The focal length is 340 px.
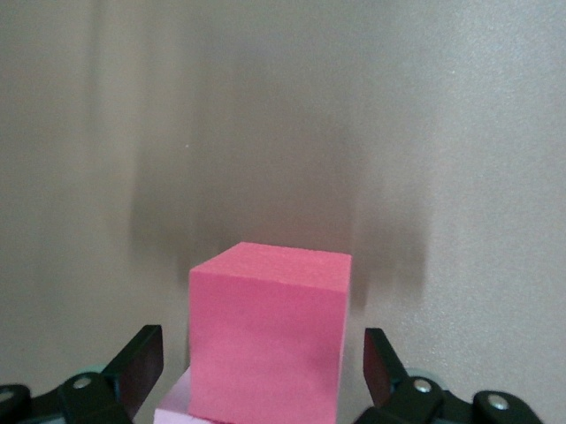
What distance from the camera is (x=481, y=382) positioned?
6.40 inches

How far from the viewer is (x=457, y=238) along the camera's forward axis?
161mm

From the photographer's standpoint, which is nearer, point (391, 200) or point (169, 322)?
point (391, 200)

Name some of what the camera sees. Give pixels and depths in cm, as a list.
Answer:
- crimson block (266, 332): 12.0 cm

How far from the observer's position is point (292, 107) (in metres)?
0.175

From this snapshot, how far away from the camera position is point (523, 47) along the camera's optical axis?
0.149m

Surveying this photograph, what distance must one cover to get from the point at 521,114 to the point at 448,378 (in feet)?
0.420

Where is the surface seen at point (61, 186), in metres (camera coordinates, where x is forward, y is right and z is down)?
(0.212, -0.140, -0.018)

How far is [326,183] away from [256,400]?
0.336ft

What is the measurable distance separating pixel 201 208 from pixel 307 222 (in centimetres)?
6.0

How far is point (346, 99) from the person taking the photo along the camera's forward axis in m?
0.168

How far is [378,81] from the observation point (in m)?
0.164

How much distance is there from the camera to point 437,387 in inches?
4.08

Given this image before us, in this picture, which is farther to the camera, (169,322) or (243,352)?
(169,322)

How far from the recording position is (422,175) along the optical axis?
0.534 feet

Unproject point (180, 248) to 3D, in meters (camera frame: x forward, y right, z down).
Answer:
(0.197, -0.060, 0.019)
